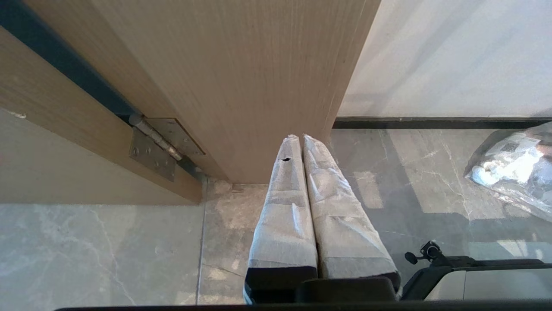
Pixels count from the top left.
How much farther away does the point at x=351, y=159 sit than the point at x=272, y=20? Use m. 0.516
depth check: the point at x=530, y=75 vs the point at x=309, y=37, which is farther point at x=530, y=75
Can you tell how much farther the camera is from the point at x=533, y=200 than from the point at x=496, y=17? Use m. 0.283
